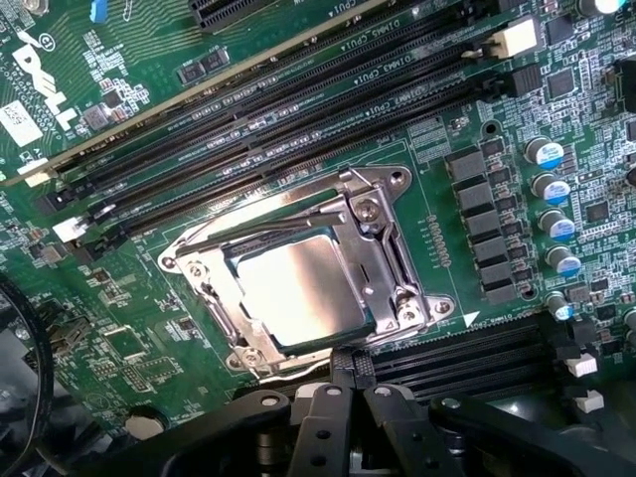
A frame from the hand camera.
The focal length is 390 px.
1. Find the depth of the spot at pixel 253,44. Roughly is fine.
Roughly 12 centimeters from the viewpoint.
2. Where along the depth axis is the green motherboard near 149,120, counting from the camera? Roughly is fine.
Close to 13 centimeters.
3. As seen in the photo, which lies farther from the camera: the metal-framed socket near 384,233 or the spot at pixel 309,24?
It would be the metal-framed socket near 384,233.
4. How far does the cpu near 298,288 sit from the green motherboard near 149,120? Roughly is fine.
Best guess: 8 centimeters.
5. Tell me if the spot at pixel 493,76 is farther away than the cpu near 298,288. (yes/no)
no
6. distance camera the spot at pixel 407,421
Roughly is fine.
That's 9 centimeters.
